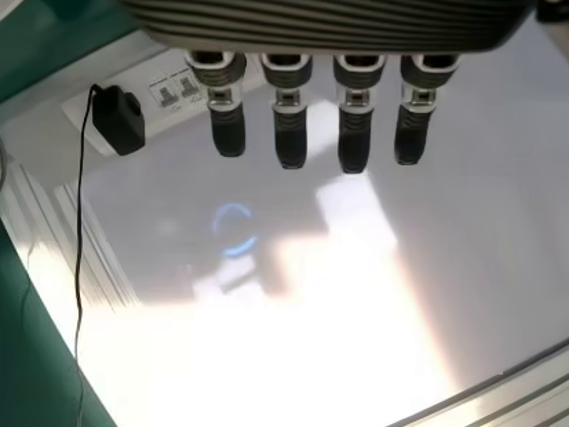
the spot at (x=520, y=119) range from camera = 53.1 cm
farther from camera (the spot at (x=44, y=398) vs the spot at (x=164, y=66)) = The spot at (x=44, y=398)
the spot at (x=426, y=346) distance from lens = 58.4 cm
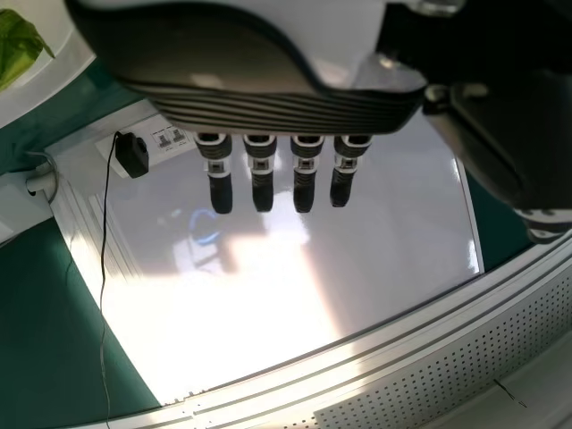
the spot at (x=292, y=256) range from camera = 57.6 cm
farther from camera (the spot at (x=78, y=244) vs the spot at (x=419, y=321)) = The spot at (x=419, y=321)
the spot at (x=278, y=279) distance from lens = 58.0 cm
